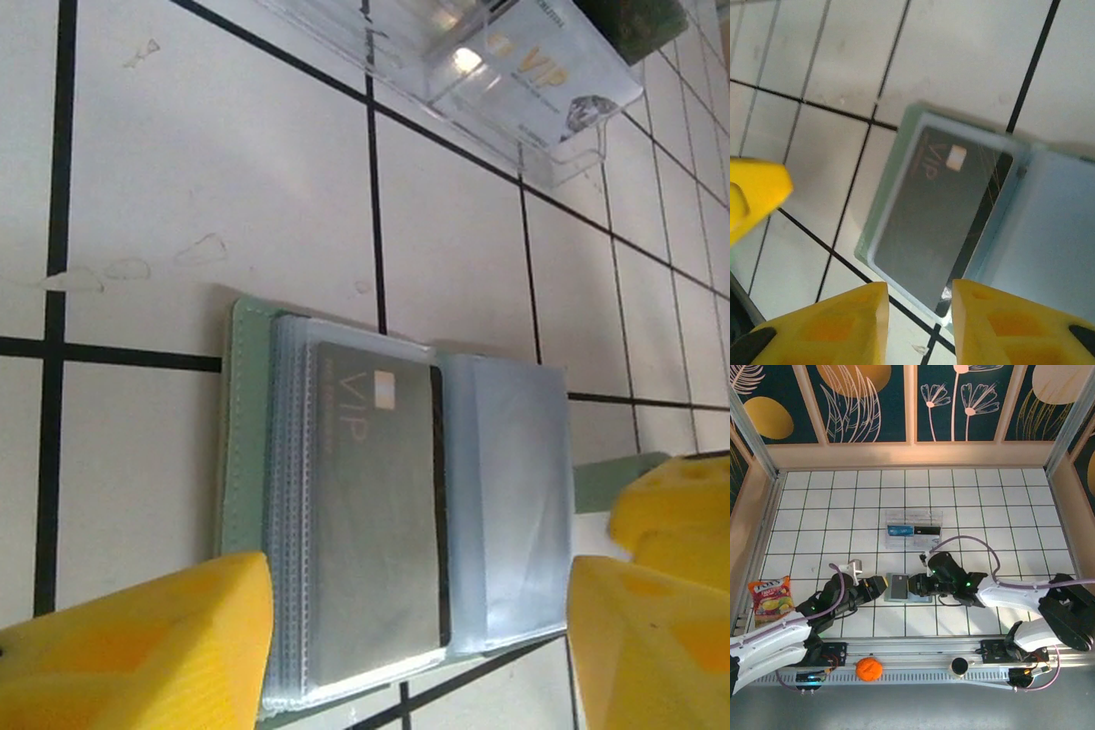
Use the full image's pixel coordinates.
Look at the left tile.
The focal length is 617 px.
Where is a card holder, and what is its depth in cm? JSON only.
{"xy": [513, 496], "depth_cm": 22.3}
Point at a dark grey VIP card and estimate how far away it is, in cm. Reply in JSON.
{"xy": [375, 511], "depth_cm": 17.0}
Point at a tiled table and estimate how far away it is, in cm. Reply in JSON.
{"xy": [194, 156], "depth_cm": 16.1}
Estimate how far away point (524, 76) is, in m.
0.252
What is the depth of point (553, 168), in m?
0.314
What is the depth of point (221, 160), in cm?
16.7
